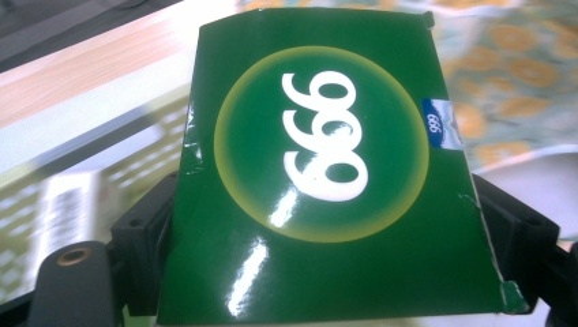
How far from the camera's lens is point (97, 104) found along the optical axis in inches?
12.43

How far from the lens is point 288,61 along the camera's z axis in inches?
3.12

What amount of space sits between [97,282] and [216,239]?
0.023 meters

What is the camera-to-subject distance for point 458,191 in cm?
6.9

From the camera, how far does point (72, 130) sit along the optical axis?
30.1 centimetres

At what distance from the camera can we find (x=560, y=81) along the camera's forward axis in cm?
31.7

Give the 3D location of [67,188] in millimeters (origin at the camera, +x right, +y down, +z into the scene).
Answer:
(-138, 16, 183)

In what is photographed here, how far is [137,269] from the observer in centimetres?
6.4

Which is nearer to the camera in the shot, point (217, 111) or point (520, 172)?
point (217, 111)

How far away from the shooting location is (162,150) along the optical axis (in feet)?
0.823

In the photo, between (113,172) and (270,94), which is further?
(113,172)

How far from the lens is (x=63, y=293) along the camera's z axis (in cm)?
5.0

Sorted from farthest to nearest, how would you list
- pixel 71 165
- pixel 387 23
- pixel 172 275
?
pixel 71 165, pixel 387 23, pixel 172 275

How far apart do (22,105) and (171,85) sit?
0.172m

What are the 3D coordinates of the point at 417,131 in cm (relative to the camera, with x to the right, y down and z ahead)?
(3.2, -0.8, 7.3)

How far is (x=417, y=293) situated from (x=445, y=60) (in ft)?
1.162

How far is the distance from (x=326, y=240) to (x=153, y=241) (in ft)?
0.124

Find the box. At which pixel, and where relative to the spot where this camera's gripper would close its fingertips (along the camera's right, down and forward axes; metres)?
[321,169], offset (-0.003, -0.005, -0.043)
